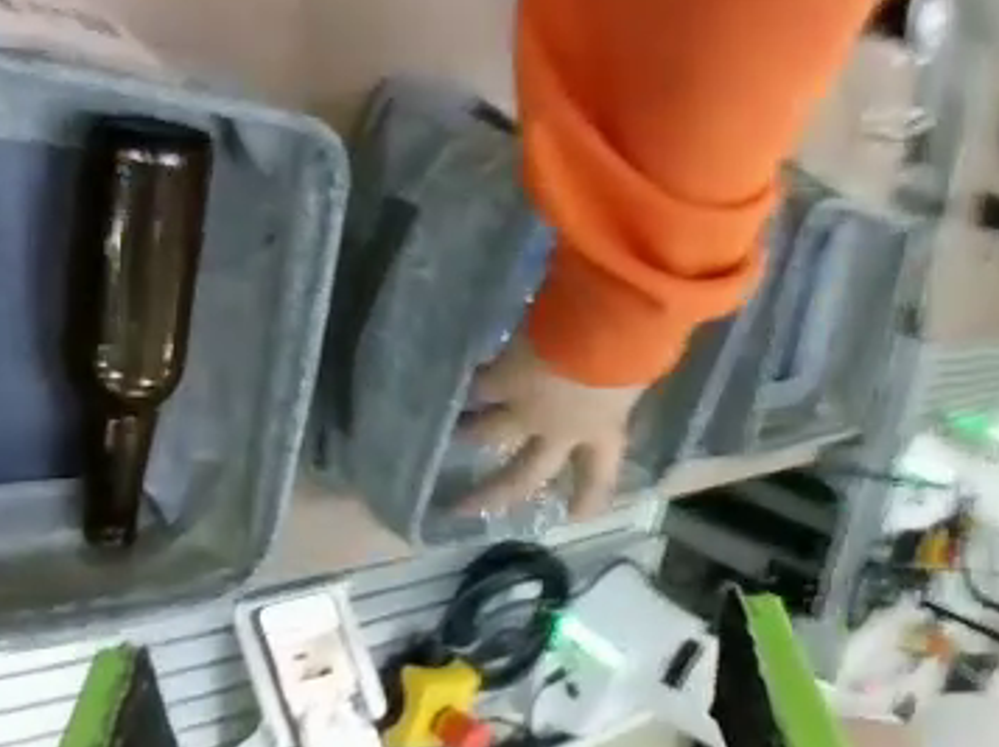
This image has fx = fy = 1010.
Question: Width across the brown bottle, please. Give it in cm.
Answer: 5.1cm

